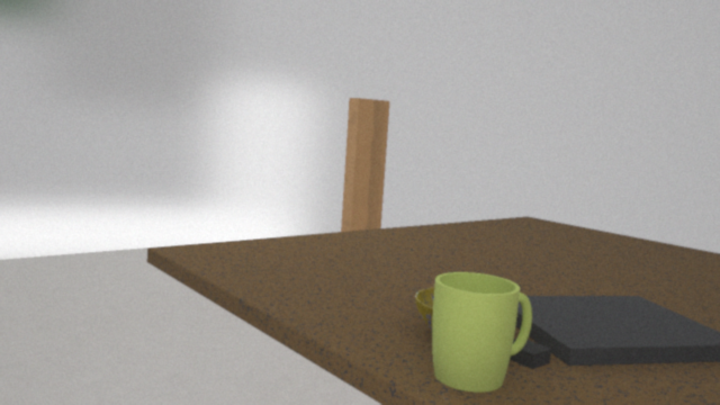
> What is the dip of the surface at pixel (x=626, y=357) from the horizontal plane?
90 degrees
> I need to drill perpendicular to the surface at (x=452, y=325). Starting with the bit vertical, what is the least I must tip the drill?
88 degrees
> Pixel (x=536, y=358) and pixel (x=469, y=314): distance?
139mm
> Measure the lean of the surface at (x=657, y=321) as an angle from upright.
90 degrees
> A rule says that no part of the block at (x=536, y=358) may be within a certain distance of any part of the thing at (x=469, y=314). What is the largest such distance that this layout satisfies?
20mm
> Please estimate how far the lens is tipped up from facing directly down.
82 degrees
